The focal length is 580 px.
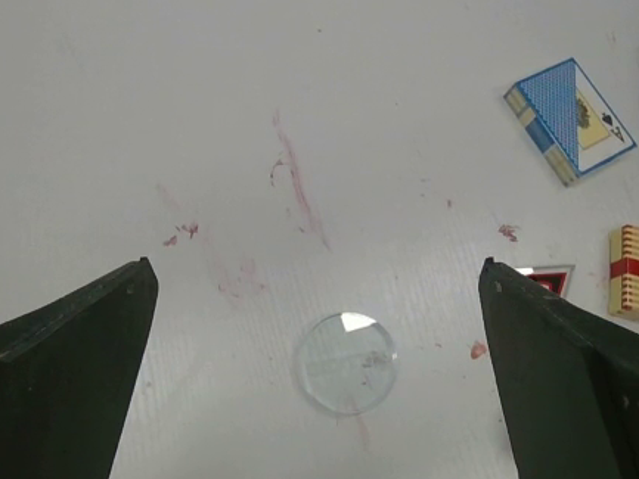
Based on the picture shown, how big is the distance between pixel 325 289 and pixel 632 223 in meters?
0.25

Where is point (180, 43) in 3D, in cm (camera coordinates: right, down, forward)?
(-10.5, -14.9, 43.4)

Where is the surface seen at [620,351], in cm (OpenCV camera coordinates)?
(4.5, 1.7, 8.6)

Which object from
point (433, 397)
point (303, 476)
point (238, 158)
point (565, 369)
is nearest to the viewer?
point (565, 369)

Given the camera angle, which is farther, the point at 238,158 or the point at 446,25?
the point at 446,25

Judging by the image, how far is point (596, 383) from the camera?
0.08 m

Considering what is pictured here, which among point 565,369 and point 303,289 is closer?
point 565,369

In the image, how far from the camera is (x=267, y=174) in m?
0.41

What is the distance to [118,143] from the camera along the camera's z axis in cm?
40.3

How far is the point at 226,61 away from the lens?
435mm

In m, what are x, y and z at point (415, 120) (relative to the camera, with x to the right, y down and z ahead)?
(0.075, -0.093, 0.443)

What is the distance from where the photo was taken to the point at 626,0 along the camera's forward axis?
1.693 feet

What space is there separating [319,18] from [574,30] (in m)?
0.23

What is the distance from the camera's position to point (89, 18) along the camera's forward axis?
0.43 meters

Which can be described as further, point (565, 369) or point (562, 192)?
point (562, 192)

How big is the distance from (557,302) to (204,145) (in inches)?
13.25

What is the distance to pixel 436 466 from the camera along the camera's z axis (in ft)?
1.21

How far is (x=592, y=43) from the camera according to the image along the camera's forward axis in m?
0.49

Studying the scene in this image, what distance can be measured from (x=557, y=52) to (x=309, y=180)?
10.05 inches

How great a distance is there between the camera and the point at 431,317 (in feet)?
1.31

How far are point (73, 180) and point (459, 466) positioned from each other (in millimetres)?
315

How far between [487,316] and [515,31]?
16.42 inches

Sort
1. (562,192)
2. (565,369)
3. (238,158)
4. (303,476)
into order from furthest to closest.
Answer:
(562,192) → (238,158) → (303,476) → (565,369)
